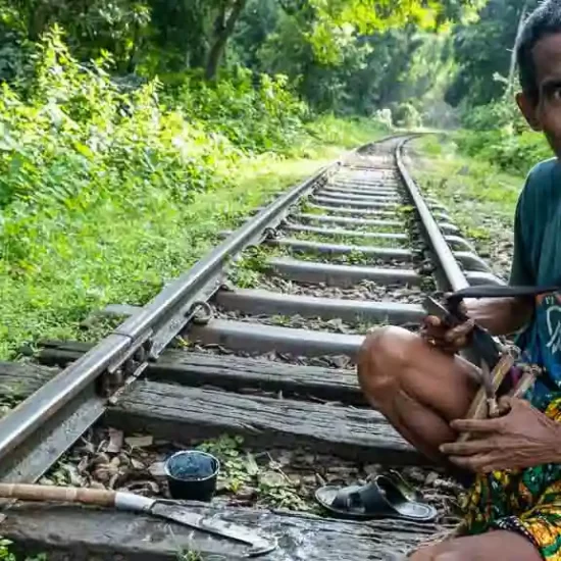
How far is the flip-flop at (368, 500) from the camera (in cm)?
236.3
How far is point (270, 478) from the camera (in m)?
2.547
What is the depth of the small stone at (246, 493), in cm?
245.9
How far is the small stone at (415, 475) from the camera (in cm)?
267.6
